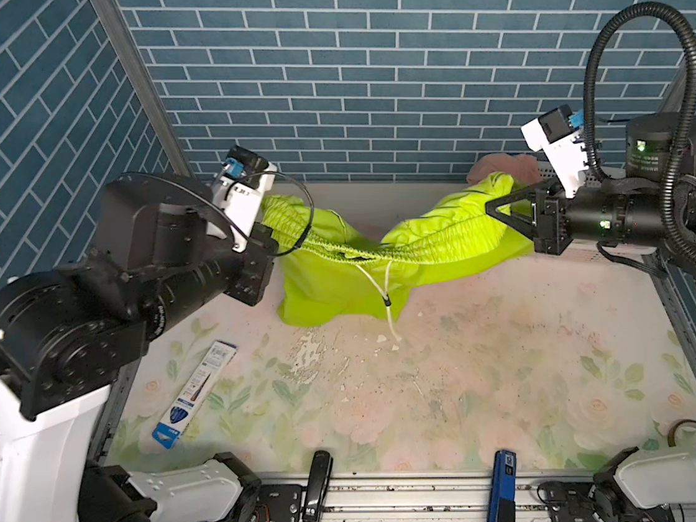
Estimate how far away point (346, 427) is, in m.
0.841
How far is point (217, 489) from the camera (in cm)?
60.2
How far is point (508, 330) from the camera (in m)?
0.973
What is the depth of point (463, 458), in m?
0.809
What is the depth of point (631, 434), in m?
0.837
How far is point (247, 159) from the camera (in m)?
0.418
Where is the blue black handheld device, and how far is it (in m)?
(502, 503), 0.741 m
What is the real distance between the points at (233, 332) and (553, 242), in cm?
74.1
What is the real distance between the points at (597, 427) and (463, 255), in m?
0.531
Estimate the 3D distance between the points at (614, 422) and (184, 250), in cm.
83.8
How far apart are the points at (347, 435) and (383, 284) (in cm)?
37.0
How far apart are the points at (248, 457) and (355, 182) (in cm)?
74.2
